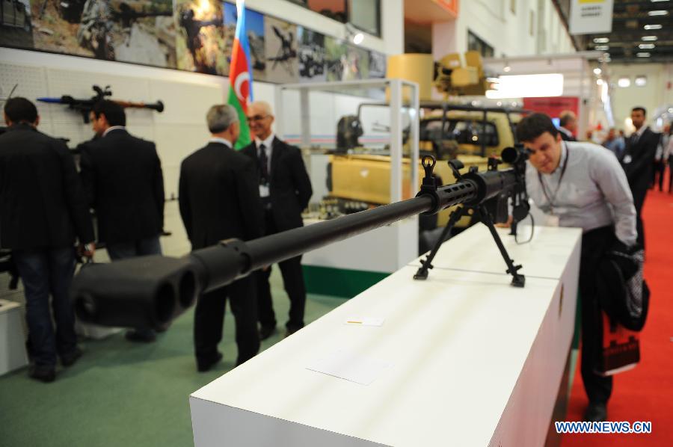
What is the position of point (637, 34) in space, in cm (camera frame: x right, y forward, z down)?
(1376, 2288, -867)

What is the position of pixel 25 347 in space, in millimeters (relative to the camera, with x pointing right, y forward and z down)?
(-2185, 3510, 873)

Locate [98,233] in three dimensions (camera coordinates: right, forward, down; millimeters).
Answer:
(-1788, 3756, 76)

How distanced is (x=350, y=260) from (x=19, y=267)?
2.62m

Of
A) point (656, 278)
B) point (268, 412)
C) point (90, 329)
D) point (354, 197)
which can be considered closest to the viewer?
point (268, 412)

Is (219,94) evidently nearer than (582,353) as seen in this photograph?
No

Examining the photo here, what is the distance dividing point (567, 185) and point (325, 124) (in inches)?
109

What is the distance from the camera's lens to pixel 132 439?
2.57 m

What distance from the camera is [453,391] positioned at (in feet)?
3.65

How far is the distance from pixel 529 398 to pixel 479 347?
220mm

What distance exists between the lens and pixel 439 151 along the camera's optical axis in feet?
19.1

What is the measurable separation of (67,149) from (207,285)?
3082 millimetres

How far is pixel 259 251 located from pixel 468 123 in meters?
6.11

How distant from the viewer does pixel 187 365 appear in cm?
344

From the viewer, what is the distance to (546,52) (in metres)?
23.5

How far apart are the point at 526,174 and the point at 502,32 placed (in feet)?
53.6

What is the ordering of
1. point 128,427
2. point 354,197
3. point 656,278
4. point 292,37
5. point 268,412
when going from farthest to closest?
point 292,37 → point 656,278 → point 354,197 → point 128,427 → point 268,412

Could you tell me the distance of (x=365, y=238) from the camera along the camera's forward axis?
4.56m

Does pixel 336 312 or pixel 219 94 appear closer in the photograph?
pixel 336 312

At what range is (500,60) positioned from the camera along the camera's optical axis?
10727 mm

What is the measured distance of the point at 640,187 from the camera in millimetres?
5734

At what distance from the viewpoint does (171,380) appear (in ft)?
10.6

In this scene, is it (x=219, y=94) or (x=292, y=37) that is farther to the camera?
(x=292, y=37)
